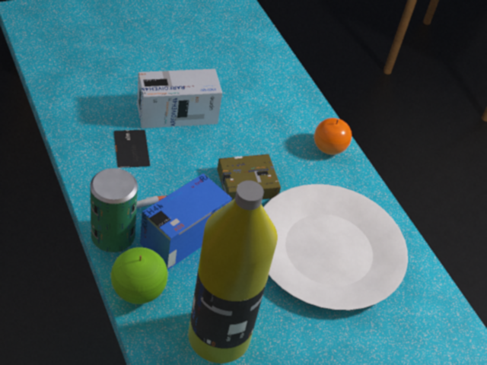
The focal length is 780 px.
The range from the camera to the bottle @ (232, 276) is 91.8 centimetres.
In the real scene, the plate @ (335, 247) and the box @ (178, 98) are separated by 36.2 centimetres, point to point.
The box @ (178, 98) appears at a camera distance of 131.4 centimetres.
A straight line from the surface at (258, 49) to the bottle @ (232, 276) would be 72.1 centimetres long.
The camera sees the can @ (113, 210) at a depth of 109.1 centimetres.
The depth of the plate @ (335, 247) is 122.7 centimetres.
